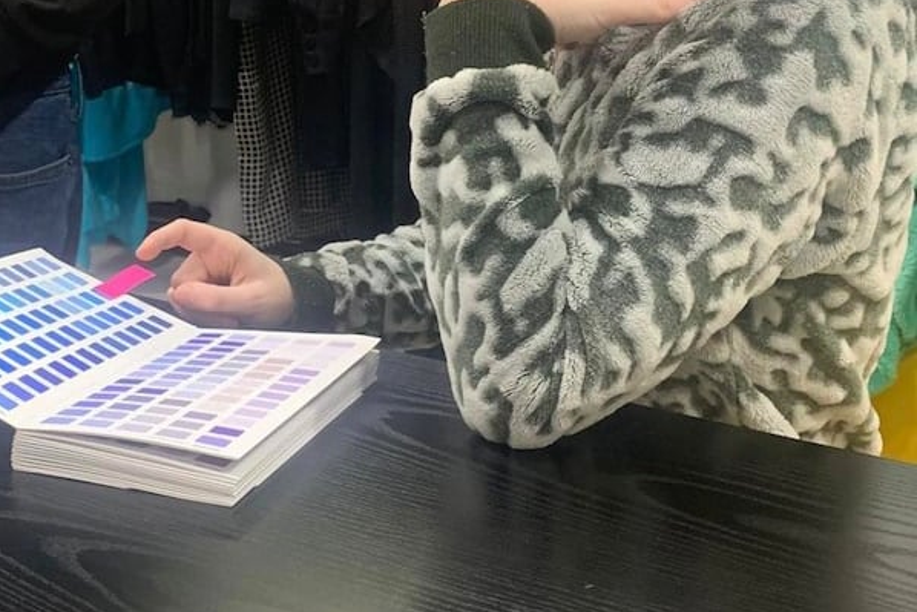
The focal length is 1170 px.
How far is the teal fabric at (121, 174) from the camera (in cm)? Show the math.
Endpoints: (126, 82), (122, 248)
Actual size ≈ 28.8 cm
Apparent size = √((126 - 122)² + (248 - 82)²) = 166 px
Depth = focal length · actual size / apparent size = 1170 · 28.8 / 166 = 203.0 cm
